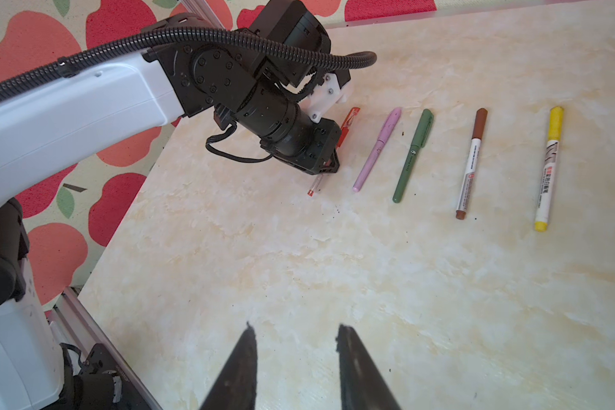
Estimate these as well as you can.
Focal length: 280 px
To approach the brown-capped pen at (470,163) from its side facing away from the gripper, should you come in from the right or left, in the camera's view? Right
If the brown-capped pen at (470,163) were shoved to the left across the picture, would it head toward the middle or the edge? The middle
